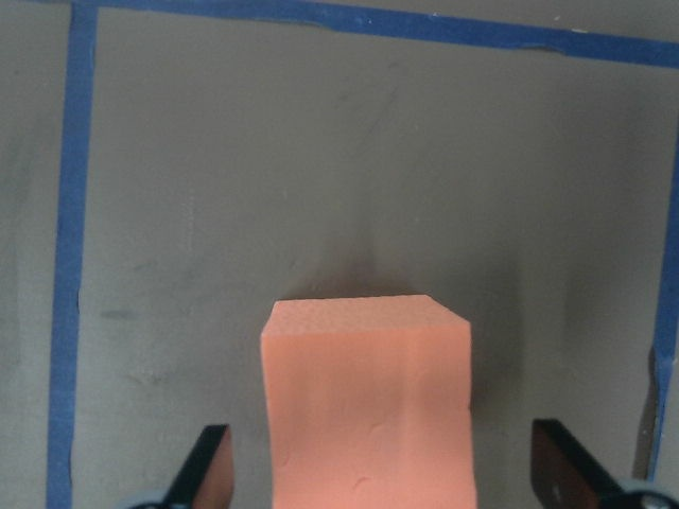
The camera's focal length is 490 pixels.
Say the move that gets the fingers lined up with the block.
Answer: Jog 0.5cm left and 2.3cm up.
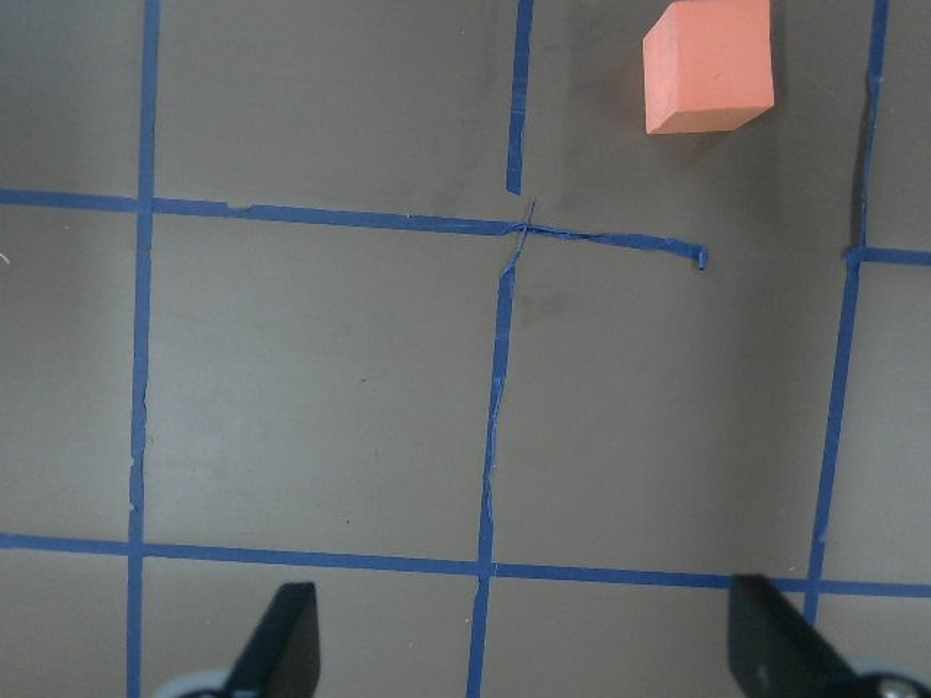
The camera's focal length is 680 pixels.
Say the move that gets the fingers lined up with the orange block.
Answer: Jog 12.5cm right and 19.8cm up.
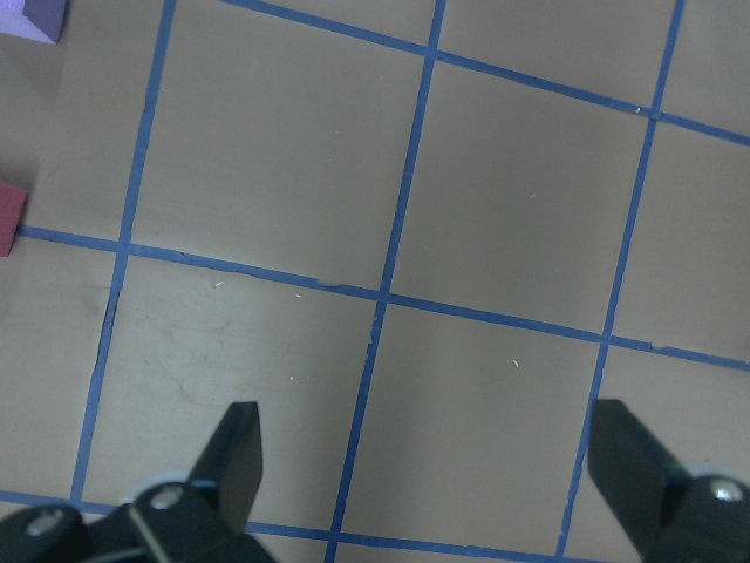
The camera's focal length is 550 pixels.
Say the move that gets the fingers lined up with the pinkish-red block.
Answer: Jog 32.9cm left and 2.9cm up.
